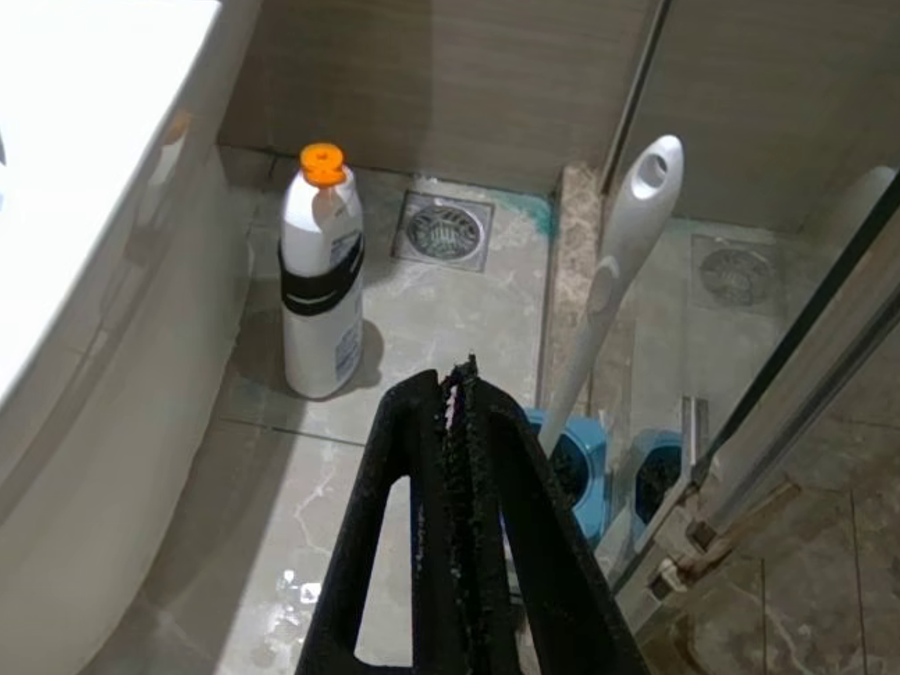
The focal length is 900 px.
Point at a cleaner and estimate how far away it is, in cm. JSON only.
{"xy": [319, 227], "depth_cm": 66.1}
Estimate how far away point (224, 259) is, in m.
0.823
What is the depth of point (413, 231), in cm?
96.4
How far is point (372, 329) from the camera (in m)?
0.900
